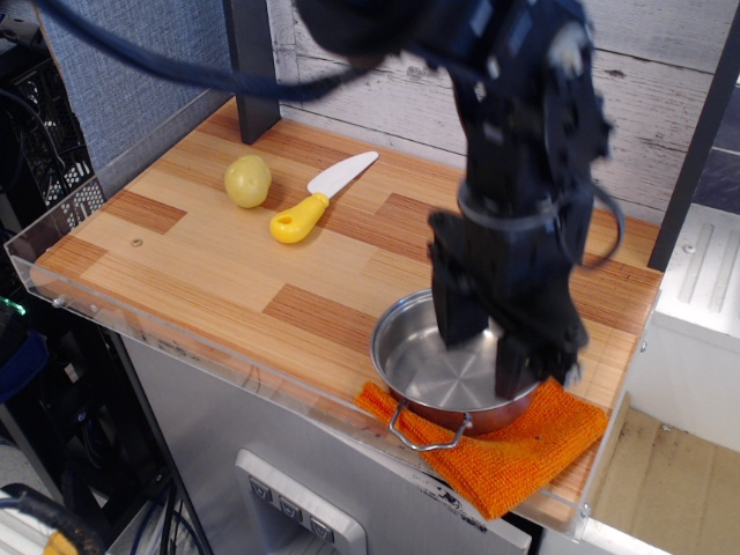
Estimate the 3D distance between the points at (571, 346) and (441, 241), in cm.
9.4
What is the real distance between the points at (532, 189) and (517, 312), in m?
0.059
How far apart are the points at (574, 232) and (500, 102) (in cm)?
6.8
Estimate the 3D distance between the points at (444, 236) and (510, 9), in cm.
14.8
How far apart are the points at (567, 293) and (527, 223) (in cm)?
5.0
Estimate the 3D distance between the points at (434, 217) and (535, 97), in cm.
12.4
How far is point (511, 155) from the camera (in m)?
0.249
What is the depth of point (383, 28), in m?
0.162
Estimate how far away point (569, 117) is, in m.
0.252
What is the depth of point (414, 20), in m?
0.158
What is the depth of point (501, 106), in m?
0.260
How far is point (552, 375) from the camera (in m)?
0.303
